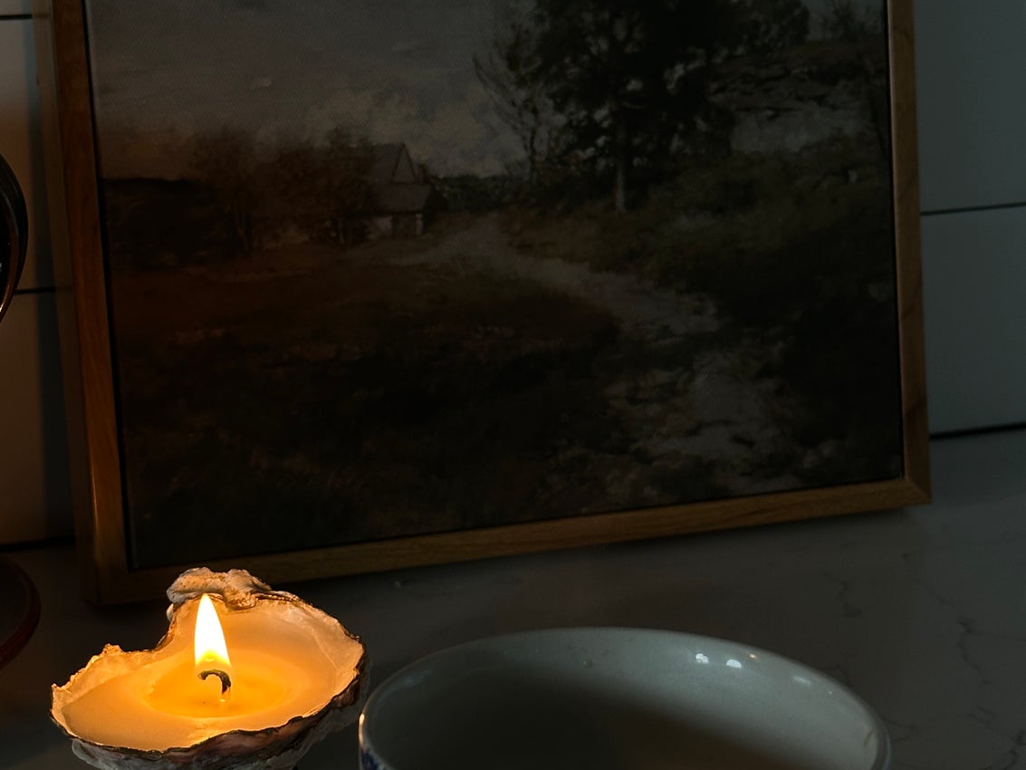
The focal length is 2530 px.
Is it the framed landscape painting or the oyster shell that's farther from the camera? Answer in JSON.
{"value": "framed landscape painting"}
